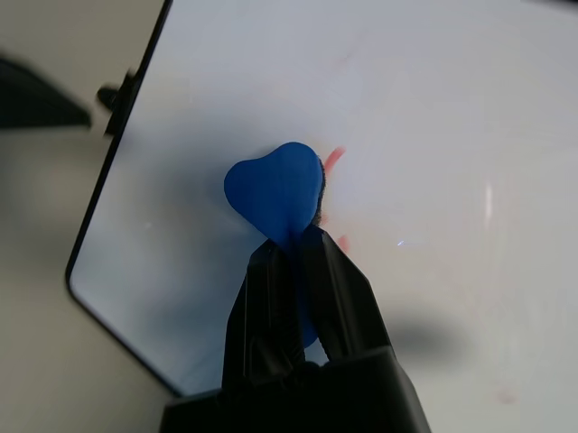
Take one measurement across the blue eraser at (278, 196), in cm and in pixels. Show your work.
Actual span ≈ 3.3 cm
Endpoints: (253, 225), (316, 155)
Span in the image = √((316 - 253)² + (225 - 155)²) = 94 px
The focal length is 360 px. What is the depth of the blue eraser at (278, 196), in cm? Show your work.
Depth = focal length · actual span / span in the image = 360 · 3.3 / 94 = 12.6 cm
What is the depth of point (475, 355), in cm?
13.7
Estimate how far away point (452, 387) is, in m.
0.14
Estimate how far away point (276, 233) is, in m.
0.12
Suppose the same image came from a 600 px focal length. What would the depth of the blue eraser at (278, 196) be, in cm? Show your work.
Depth = focal length · actual span / span in the image = 600 · 3.3 / 94 = 21.1 cm
